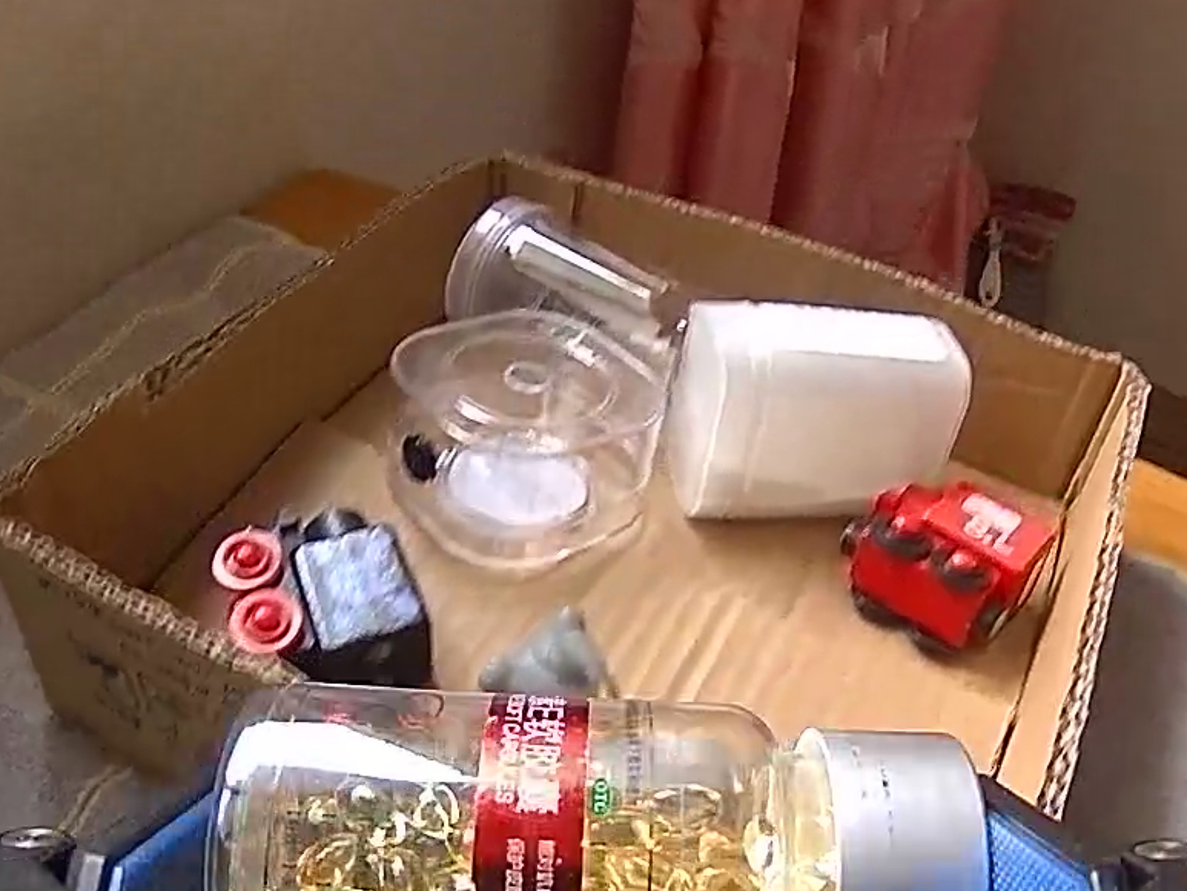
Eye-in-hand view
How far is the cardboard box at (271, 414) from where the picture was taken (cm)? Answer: 34.9
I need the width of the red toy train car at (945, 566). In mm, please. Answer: 57
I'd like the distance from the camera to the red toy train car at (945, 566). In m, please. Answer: 0.316
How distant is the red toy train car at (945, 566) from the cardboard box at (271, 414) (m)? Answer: 0.210
